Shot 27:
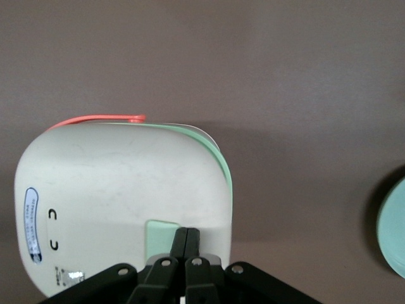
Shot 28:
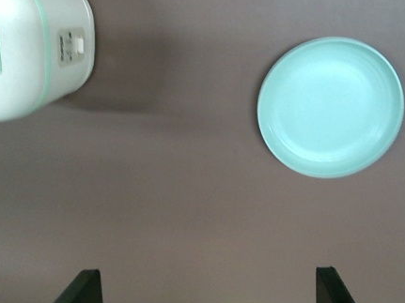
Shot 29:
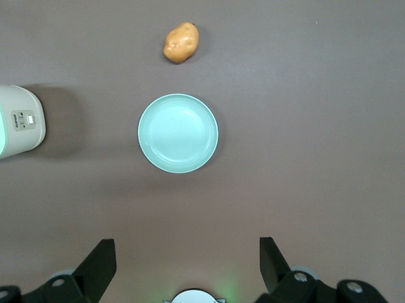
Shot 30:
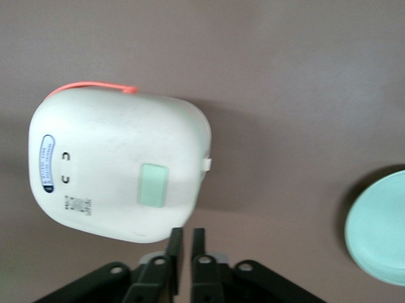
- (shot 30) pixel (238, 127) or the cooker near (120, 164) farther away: pixel (238, 127)
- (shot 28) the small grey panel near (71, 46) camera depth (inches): 17
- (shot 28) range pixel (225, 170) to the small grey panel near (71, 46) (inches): 11
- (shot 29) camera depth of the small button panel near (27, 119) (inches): 21
